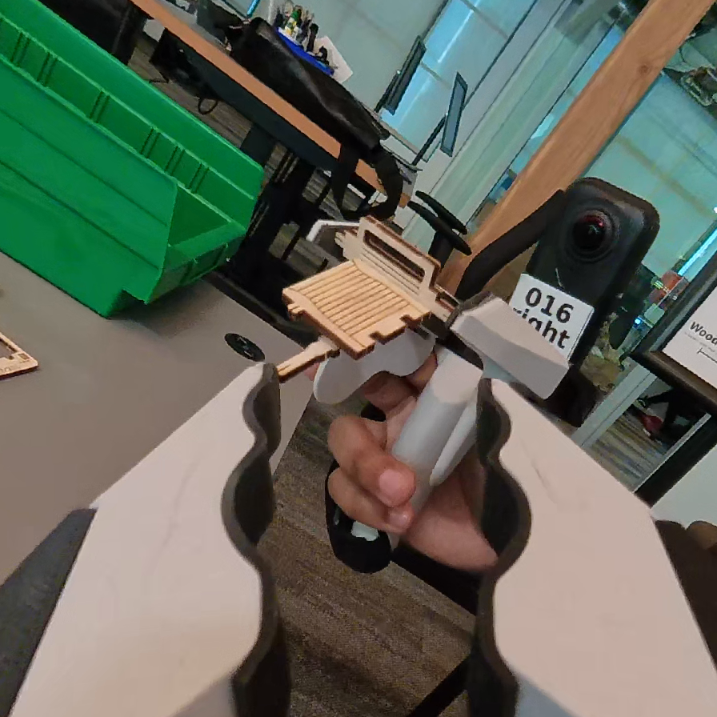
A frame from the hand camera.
depth of pixel (198, 90): 1.8 meters.
which nearer pixel (287, 21) or pixel (230, 326): Pixel (230, 326).
pixel (341, 315) vs pixel (290, 86) closest: Pixel (341, 315).
pixel (203, 70) range from camera: 1.6 meters.
Euclidean pixel (585, 700)–pixel (341, 315): 0.1 meters.
